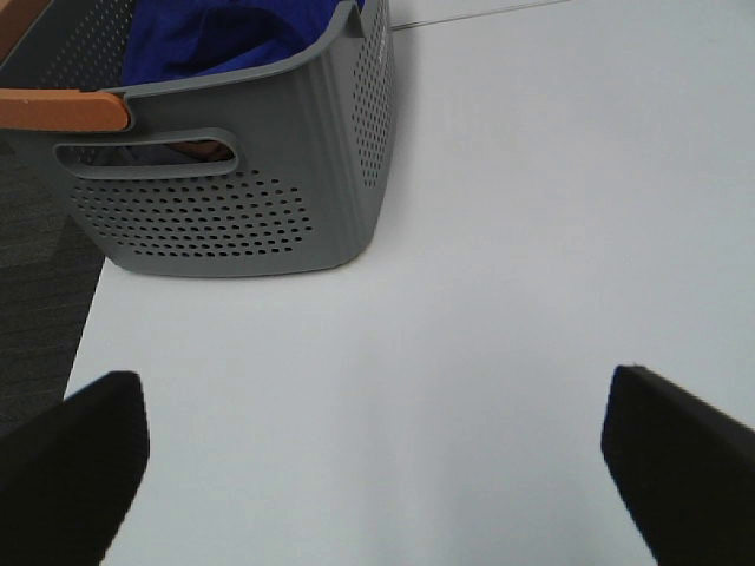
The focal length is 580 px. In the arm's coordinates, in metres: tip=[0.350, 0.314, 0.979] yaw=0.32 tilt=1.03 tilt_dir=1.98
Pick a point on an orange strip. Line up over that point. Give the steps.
Orange strip: pixel (59, 112)
Going straight down, the gripper lands: below the image
Offset right in the image ~ -0.190 m
Offset up in the image ~ 0.221 m
Image right, in the arm's axes = (cos(yaw), sin(yaw)) = (cos(0.32), sin(0.32)) = (0.949, 0.315)
Image up, in the arm's axes = (-sin(yaw), cos(yaw)) = (-0.315, 0.949)
Move = offset right * image right + offset up * image up = -0.190 * (0.949, 0.315) + 0.221 * (-0.315, 0.949) = (-0.250, 0.150) m
Target = tip + move = (0.350, 0.314) + (-0.250, 0.150) = (0.100, 0.464) m
Distance to move = sqrt((-0.250)**2 + 0.150**2) = 0.292 m
Lined up before the move (within 0.02 m)? 0.292 >= 0.02, so no
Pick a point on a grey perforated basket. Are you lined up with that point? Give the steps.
Grey perforated basket: pixel (237, 212)
Going straight down, the gripper lands: below the image
Offset right in the image ~ -0.118 m
Offset up in the image ~ 0.225 m
Image right, in the arm's axes = (cos(yaw), sin(yaw)) = (cos(0.32), sin(0.32)) = (0.949, 0.315)
Image up, in the arm's axes = (-sin(yaw), cos(yaw)) = (-0.315, 0.949)
Move = offset right * image right + offset up * image up = -0.118 * (0.949, 0.315) + 0.225 * (-0.315, 0.949) = (-0.183, 0.176) m
Target = tip + move = (0.350, 0.314) + (-0.183, 0.176) = (0.167, 0.490) m
Distance to move = sqrt((-0.183)**2 + 0.176**2) = 0.254 m
Lined up (within 0.02 m)? 0.254 >= 0.02, so no
